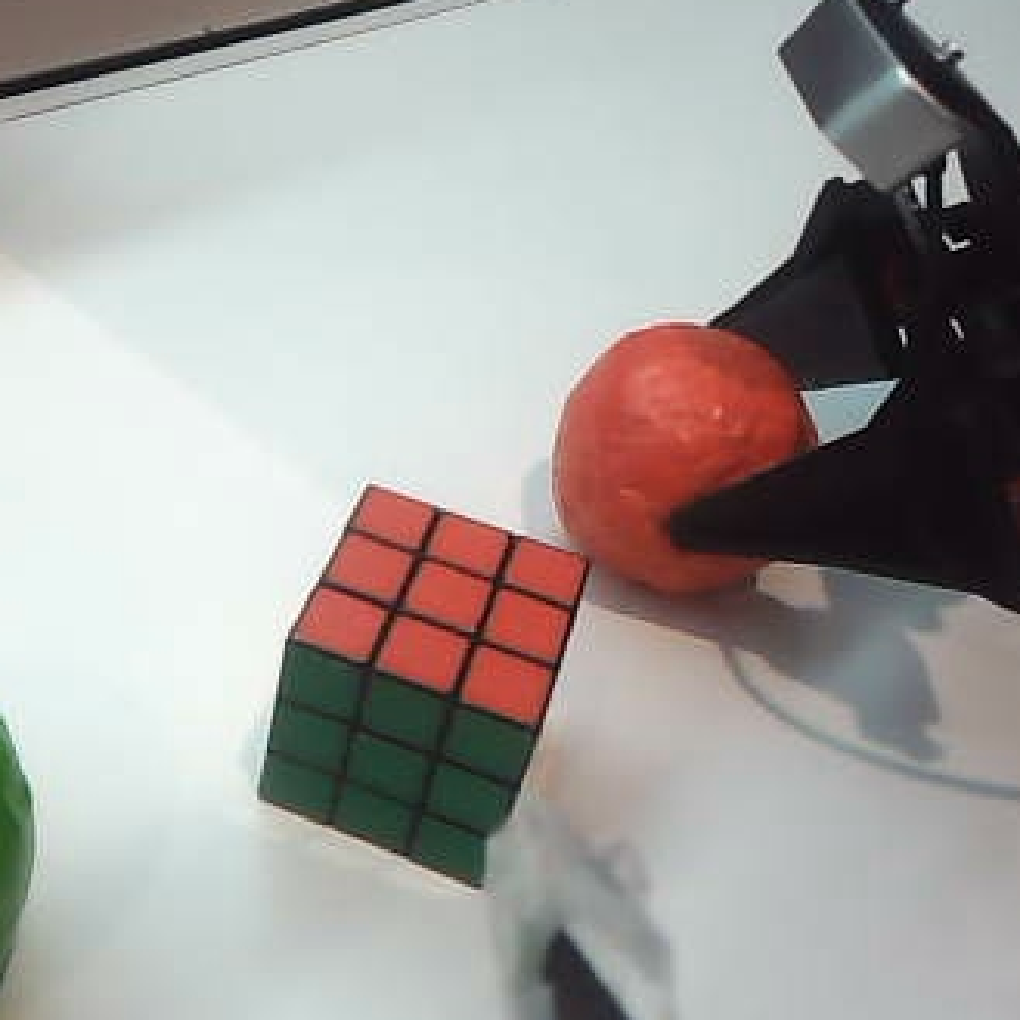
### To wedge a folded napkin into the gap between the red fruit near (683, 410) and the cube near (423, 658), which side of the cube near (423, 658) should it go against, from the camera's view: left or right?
right

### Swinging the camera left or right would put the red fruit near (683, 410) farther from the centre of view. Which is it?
left

